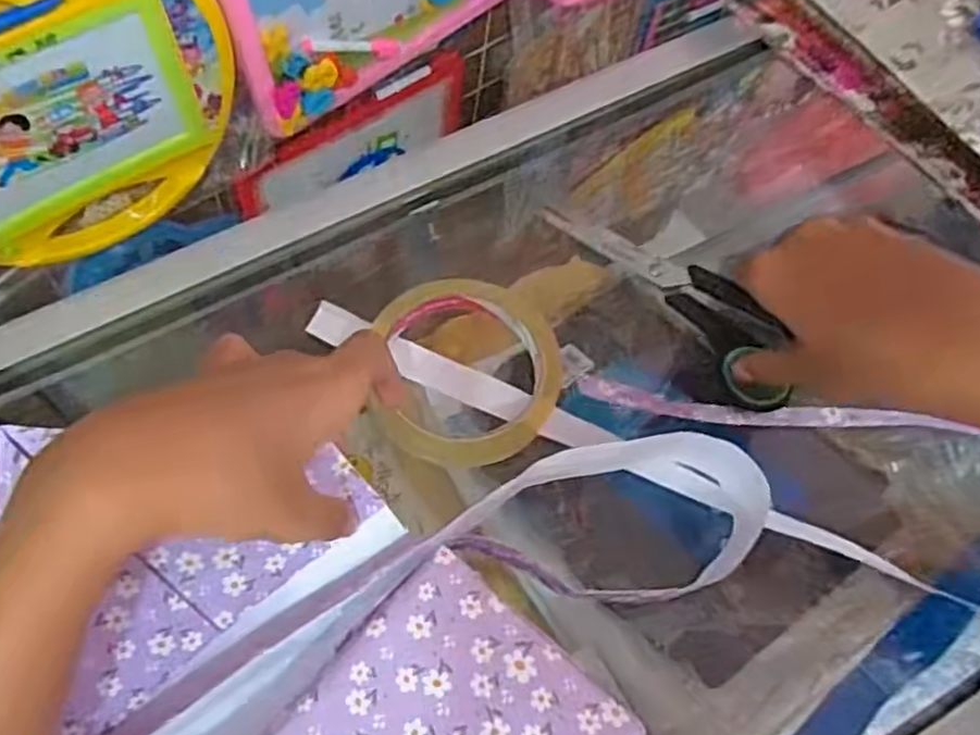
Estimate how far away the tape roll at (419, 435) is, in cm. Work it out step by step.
Edge pixels: (371, 407), (556, 407)
Actual size ≈ 8.9 cm
Size in pixels = 556 - 371 = 185 px
Focal length ≈ 750 px
Distance = focal length * actual size / size in pixels = 750 * 8.9 / 185 = 36.1 cm
